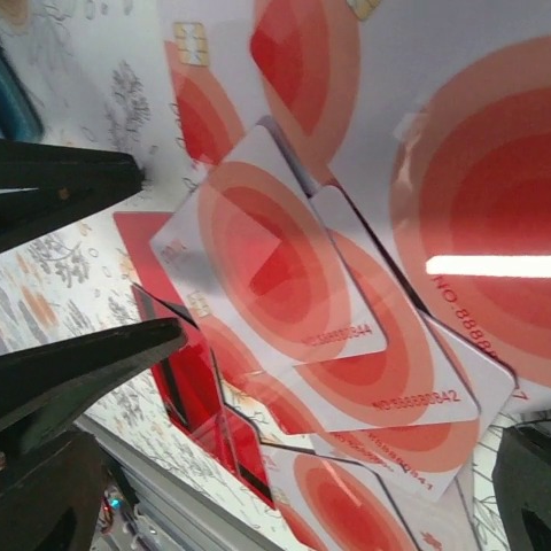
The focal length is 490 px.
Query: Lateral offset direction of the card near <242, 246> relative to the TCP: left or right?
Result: left
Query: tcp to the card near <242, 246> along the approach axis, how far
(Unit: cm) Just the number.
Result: 4.9
